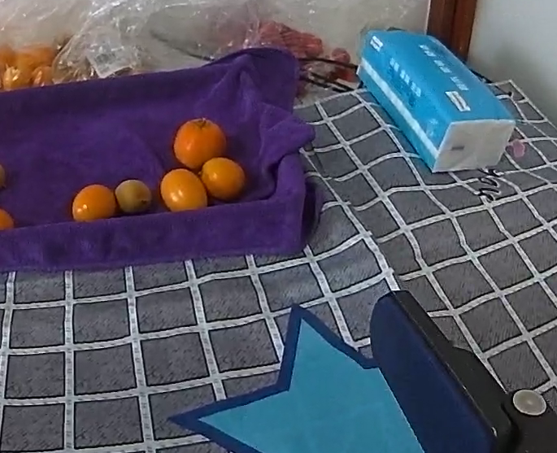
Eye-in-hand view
Is point (549,185) less than 580 millimetres from the camera? Answer yes or no.
Answer: Yes.
Which is farther out, point (285,420) or point (26,200)? Use a full sentence.
Answer: Between point (285,420) and point (26,200), the object deeper in the scene is point (26,200).
Going by depth from the camera, is point (332,299) the nearer one relative to point (301,84)? Answer yes or no.
Answer: Yes.
From the camera, how far is point (180,32)? In millimeters, please. Roughly is fine. Use a full sentence.
Answer: Relative to the camera, point (180,32) sits at a depth of 478 millimetres.
